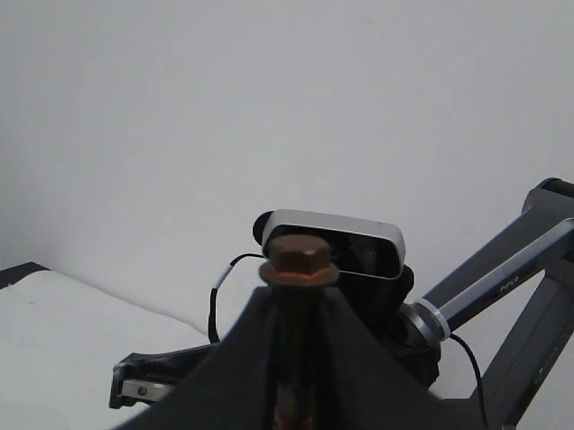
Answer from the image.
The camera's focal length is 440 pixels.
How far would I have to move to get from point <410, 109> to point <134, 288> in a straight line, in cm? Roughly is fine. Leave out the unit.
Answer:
53
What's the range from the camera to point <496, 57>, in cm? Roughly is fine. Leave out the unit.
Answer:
54
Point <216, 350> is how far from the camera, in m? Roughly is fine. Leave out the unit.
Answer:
0.09
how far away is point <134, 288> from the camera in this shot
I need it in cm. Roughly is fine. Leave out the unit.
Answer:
77
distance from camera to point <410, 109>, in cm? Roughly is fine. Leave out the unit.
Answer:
58
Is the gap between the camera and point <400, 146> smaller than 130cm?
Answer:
yes
